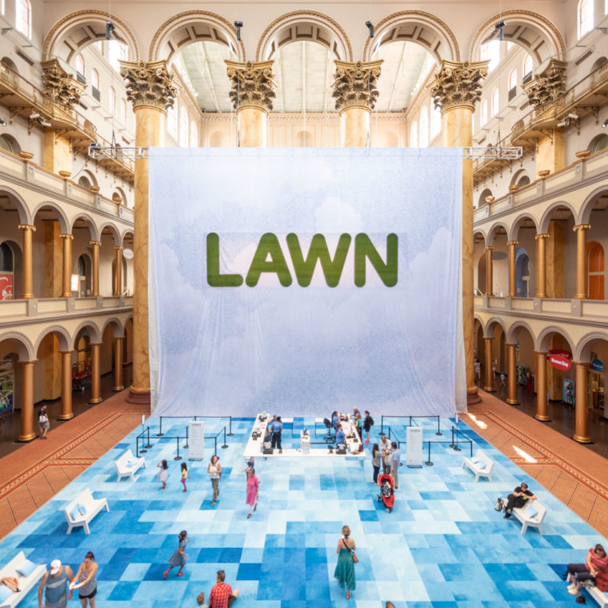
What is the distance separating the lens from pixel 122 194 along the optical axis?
26438 millimetres

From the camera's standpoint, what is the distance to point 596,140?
55.8 feet

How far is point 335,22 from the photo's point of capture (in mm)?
17500

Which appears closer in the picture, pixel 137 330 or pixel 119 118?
pixel 137 330

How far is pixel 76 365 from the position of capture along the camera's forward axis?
2234 centimetres

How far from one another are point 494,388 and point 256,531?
58.4 ft

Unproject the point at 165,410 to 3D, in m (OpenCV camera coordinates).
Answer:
(-4.01, 3.06, 11.45)

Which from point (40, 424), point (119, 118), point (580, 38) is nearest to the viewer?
point (40, 424)

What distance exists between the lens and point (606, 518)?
9281mm

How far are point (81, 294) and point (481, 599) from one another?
24.1m

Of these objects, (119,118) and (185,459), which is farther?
(119,118)

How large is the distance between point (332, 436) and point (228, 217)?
27.2 ft

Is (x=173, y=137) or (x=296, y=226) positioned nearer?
(x=296, y=226)

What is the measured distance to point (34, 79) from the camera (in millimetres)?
17781

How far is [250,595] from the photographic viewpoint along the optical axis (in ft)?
22.8

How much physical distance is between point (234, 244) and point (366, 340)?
466 cm

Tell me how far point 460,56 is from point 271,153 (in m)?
12.3

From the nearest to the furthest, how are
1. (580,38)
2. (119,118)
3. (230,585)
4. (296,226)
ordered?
(230,585), (296,226), (580,38), (119,118)

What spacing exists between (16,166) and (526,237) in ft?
80.2

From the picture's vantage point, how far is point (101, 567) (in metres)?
7.63

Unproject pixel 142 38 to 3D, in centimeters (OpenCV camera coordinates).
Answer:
(-718, -1184, 1764)

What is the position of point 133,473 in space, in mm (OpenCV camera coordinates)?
(-4845, 4800, 11242)

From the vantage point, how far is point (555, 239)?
1916 cm
